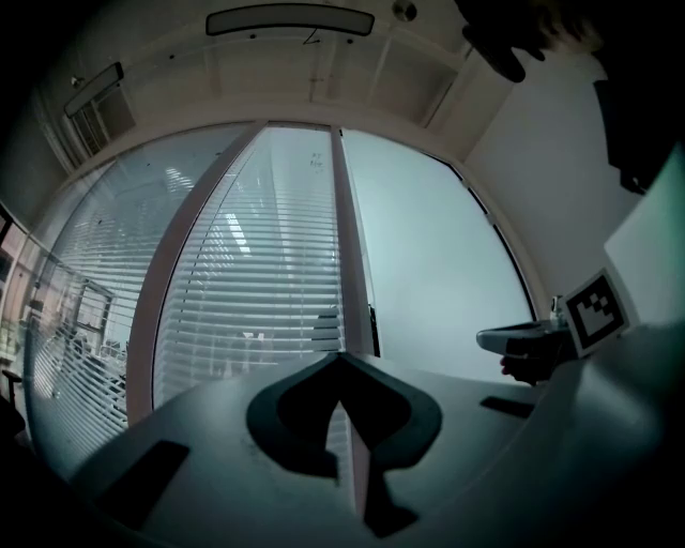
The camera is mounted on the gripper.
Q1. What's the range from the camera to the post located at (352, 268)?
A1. The range from the camera to the post located at (352, 268) is 0.358 meters.

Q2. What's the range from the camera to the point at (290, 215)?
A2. The range from the camera to the point at (290, 215) is 0.407 meters.

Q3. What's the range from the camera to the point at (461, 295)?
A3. The range from the camera to the point at (461, 295) is 0.421 meters.

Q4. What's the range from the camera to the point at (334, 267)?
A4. The range from the camera to the point at (334, 267) is 0.362 meters.

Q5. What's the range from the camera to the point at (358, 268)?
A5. The range from the camera to the point at (358, 268) is 0.362 meters.

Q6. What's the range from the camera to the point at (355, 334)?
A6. The range from the camera to the point at (355, 334) is 0.298 meters.

